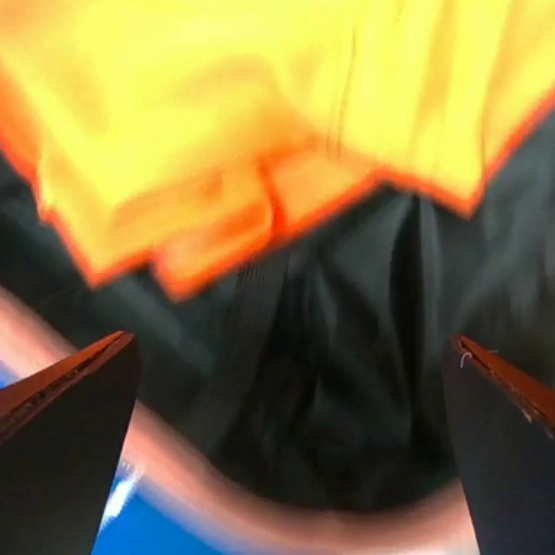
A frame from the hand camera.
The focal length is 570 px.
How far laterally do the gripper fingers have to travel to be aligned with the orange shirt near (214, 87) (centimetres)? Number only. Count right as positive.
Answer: -3.7
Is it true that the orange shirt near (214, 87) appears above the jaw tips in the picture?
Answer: yes
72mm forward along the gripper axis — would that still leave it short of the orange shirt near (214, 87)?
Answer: yes
